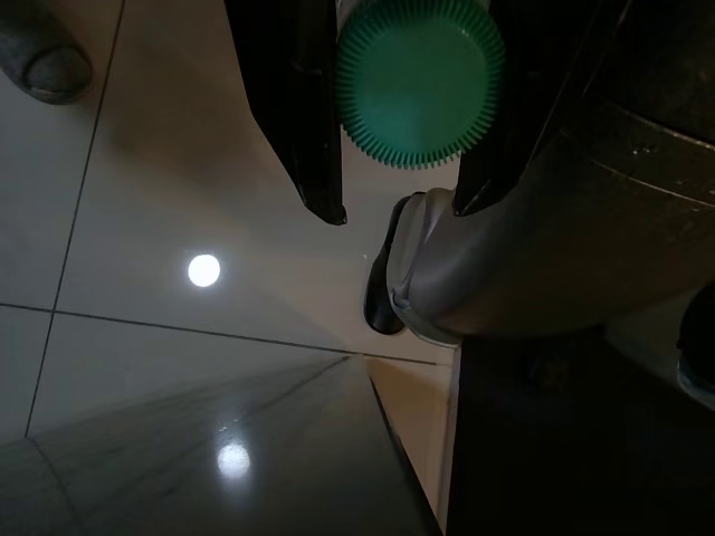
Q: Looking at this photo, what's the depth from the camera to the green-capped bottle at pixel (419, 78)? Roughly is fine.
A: It's roughly 72 mm from the lens.
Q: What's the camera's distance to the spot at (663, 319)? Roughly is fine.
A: Around 119 mm.
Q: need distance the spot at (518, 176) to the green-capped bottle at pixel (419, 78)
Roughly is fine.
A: Close to 30 mm.
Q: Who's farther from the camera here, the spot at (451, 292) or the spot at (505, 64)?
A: It's the spot at (451, 292).
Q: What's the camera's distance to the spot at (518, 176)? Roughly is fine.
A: Around 88 mm.
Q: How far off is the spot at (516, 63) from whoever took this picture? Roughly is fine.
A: That's 70 mm.
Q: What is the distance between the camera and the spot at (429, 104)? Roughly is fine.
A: Its depth is about 74 mm.
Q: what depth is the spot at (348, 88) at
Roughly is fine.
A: It's roughly 72 mm from the lens.
